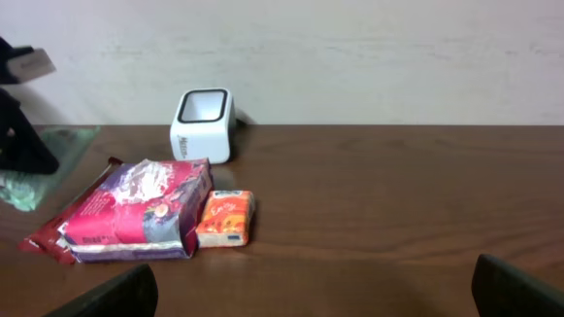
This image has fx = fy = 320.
<question>Would pushing the orange bar wrapper away from the teal packet near 26,188 send it rightward in this image?</question>
<answer>Yes.</answer>
<question>If I drag the orange bar wrapper straight away from the teal packet near 26,188, which way does it move in the image, right or left?</question>
<answer>Right.</answer>
